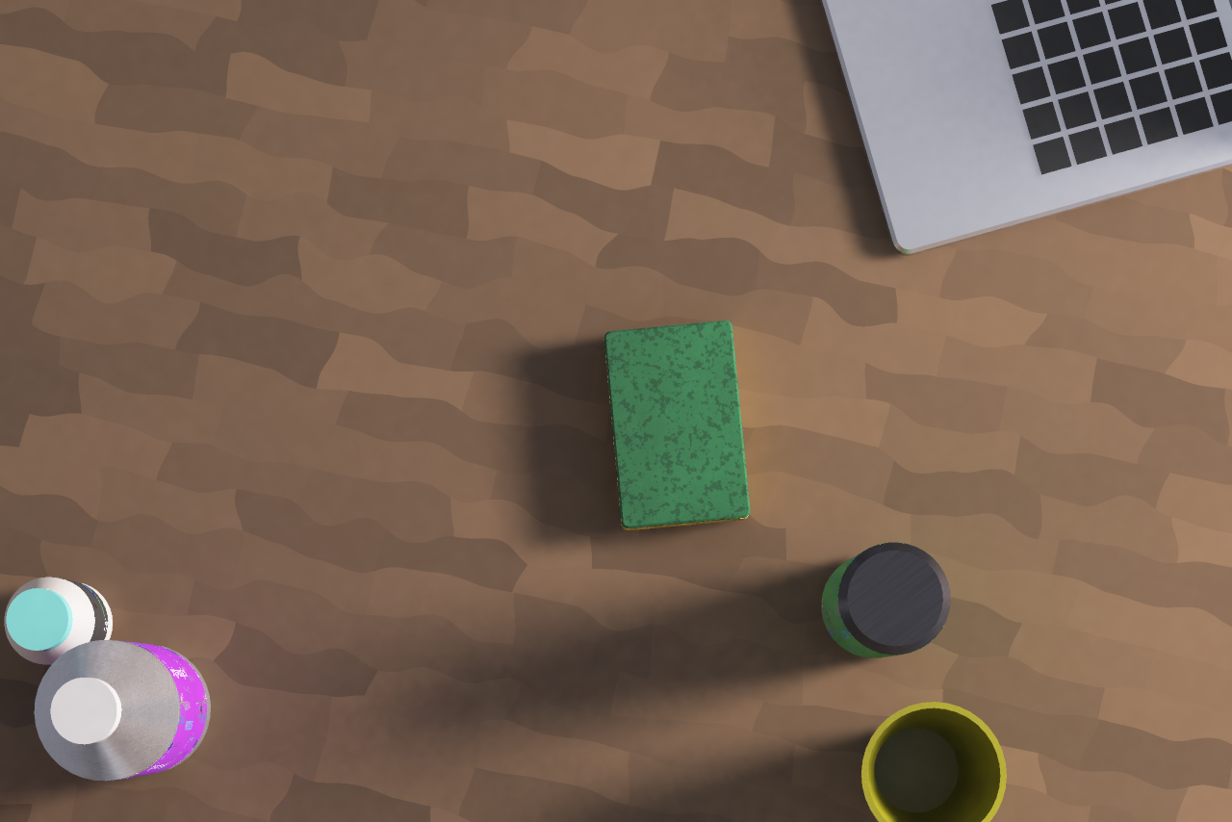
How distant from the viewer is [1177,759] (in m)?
1.632

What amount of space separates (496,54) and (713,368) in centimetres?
20.2

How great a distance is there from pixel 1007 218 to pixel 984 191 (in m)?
0.019

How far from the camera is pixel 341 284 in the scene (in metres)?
1.654

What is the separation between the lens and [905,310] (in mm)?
1652

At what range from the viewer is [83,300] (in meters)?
1.653

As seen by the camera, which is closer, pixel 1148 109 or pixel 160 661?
pixel 160 661

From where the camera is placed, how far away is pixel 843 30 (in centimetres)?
165.3

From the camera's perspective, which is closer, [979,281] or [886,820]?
[886,820]

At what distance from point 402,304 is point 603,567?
0.559 ft

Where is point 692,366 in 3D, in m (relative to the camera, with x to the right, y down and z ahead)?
(0.039, -0.023, 1.622)

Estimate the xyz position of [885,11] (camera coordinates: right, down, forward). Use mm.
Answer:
(139, -206, 1654)

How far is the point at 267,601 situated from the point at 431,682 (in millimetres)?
94

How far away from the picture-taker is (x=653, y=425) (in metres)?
1.619

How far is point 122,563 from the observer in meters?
1.641

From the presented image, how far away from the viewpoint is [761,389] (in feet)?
5.409
